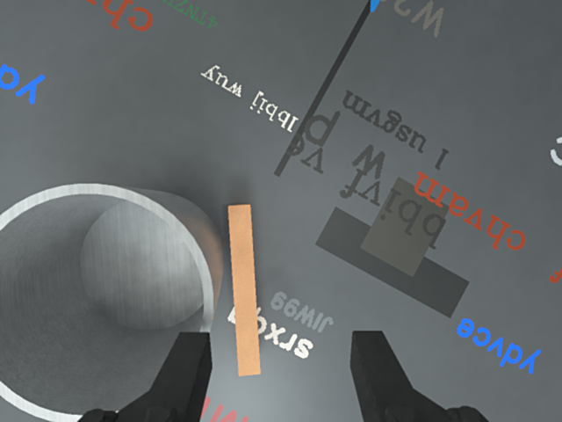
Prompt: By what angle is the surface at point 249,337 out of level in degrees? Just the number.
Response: 0

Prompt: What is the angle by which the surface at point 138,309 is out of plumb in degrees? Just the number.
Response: 90

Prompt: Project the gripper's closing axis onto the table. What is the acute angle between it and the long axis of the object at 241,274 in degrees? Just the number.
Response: 87

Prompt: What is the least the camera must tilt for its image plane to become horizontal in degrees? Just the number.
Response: 6

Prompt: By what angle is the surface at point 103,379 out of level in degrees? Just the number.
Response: 90

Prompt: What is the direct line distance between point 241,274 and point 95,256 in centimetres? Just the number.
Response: 8

